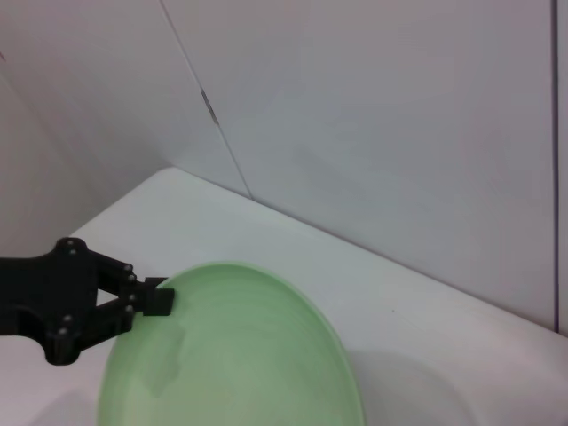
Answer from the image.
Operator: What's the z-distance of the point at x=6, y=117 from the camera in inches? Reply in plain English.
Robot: Somewhere near 52.6 inches.
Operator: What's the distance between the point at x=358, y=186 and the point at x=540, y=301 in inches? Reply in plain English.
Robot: approx 7.1 inches
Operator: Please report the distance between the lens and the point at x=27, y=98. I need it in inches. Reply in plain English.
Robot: The camera is 48.0 inches from the point at x=27, y=98.
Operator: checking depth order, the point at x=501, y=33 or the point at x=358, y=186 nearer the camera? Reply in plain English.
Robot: I'd say the point at x=501, y=33.
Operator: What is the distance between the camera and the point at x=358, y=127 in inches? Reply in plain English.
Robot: It's about 17.4 inches away.
